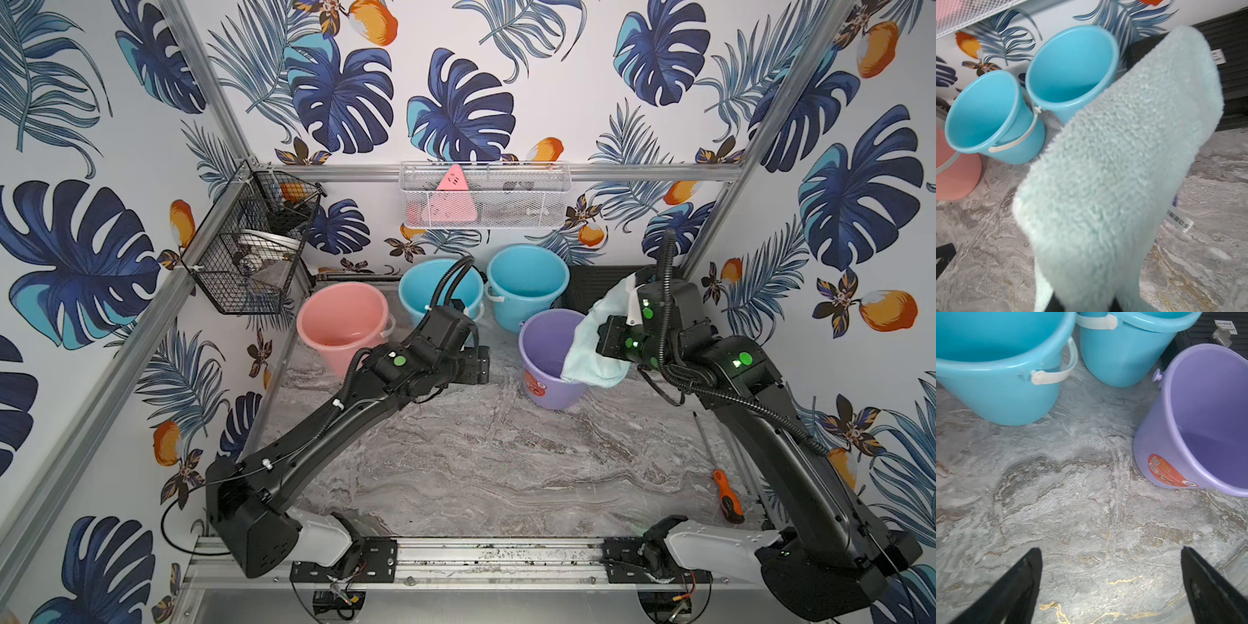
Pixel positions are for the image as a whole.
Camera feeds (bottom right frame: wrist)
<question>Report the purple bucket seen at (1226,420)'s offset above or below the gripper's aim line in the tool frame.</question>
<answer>0.007 m up.</answer>
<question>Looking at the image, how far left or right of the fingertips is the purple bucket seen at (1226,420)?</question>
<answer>0.198 m to the right, roughly.</answer>
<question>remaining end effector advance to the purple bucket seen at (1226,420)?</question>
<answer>Close to 0.240 m.</answer>
